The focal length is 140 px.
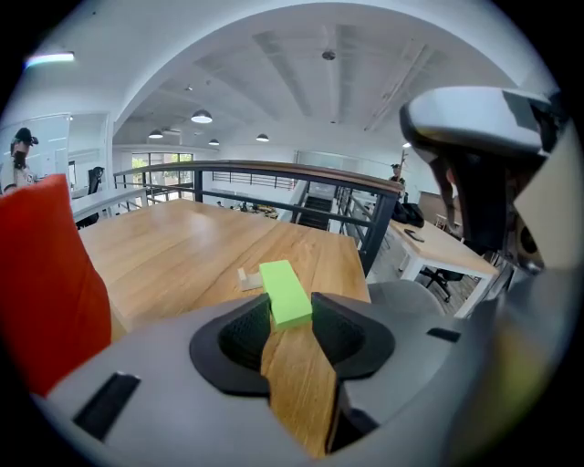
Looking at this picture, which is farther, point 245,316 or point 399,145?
point 399,145

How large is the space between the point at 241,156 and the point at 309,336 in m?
6.681

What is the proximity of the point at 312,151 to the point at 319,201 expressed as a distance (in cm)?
200.4

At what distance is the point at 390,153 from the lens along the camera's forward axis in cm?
436.2

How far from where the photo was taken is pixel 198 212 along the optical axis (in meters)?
0.531

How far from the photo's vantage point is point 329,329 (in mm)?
72

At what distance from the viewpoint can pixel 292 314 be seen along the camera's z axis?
91 mm

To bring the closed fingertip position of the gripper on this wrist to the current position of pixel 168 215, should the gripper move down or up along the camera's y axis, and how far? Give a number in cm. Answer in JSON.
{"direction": "up", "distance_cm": 10.4}

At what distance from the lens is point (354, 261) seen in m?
0.348

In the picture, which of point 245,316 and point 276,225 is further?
point 276,225

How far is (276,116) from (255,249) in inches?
240.66

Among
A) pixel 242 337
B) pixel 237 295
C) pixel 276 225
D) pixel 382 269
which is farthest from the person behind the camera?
pixel 382 269

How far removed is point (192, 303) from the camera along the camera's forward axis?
0.173 metres

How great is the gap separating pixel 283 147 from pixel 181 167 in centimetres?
508.0

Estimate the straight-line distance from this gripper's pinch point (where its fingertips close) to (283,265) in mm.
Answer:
27

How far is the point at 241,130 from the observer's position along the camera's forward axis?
513.6cm

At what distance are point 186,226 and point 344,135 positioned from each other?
601.3cm

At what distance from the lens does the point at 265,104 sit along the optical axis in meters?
3.828

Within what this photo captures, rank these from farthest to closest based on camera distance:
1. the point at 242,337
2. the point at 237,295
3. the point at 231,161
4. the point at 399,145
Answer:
the point at 399,145 > the point at 231,161 > the point at 237,295 > the point at 242,337

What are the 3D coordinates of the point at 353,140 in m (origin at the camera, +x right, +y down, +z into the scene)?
(2.481, -3.424, 4.535)

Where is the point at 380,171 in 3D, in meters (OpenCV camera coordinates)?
(3.658, -2.289, 4.702)

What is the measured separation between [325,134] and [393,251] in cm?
480.5

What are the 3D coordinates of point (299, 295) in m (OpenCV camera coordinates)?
(0.008, 0.053, 0.102)

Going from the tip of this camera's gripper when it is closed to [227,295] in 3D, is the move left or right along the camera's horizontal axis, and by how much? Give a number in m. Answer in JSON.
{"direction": "left", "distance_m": 0.111}

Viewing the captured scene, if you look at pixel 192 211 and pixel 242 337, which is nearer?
pixel 242 337

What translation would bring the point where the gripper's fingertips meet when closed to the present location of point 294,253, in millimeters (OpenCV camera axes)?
(4, 12, 244)

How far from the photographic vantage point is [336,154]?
16.046ft
